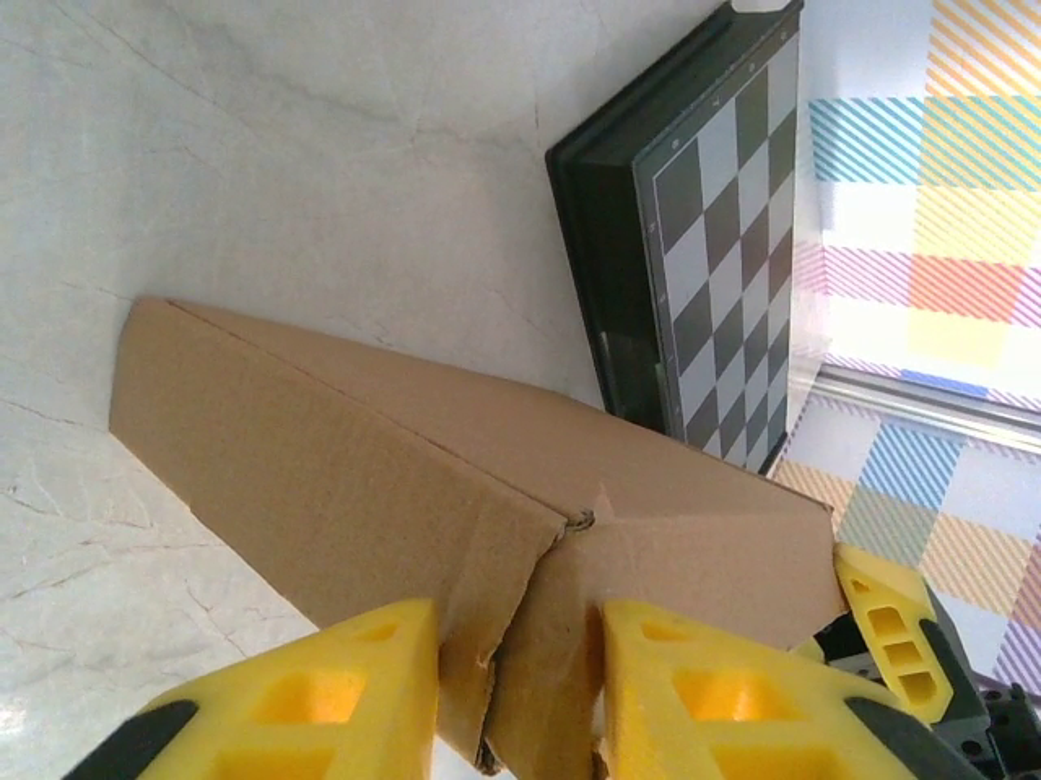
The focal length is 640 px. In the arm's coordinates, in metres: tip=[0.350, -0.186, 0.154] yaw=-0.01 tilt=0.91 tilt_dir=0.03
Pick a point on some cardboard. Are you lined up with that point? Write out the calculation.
Cardboard: at (374, 478)
Spot straight below the gripper: (498, 623)
Error right in the image: about 0.007 m (measured parallel to the ground, though from here the point appears left of the landing spot)
Error up in the image: about 0.009 m
Image right, in the arm's axes = (cos(yaw), sin(yaw)) = (cos(-0.01), sin(-0.01)) = (1.000, -0.010)
Image up, in the arm's axes = (-sin(yaw), cos(yaw)) = (0.010, 1.000)
Move = error right * image right + error up * image up = 0.007 * (1.000, -0.010) + 0.009 * (0.010, 1.000) = (0.007, 0.009) m
Goal = tip + move = (0.350, -0.186) + (0.007, 0.009) = (0.357, -0.177) m
Length of the move = sqrt(0.007^2 + 0.009^2) = 0.011 m
Lined up (within 0.02 m)? 0.011 < 0.02, so yes
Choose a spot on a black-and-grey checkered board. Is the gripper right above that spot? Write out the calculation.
Black-and-grey checkered board: at (724, 194)
Spot straight below the gripper: (498, 623)
Error right in the image: about 0.281 m
Error up in the image: about 0.027 m
Image right, in the arm's axes = (cos(yaw), sin(yaw)) = (cos(-0.01), sin(-0.01)) = (1.000, -0.010)
Image up, in the arm's axes = (-sin(yaw), cos(yaw)) = (0.010, 1.000)
Move = error right * image right + error up * image up = 0.281 * (1.000, -0.010) + 0.027 * (0.010, 1.000) = (0.281, 0.024) m
Goal = tip + move = (0.350, -0.186) + (0.281, 0.024) = (0.631, -0.162) m
Length of the move = sqrt(0.281^2 + 0.024^2) = 0.282 m
Lined up (within 0.02 m)? 0.282 >= 0.02, so no
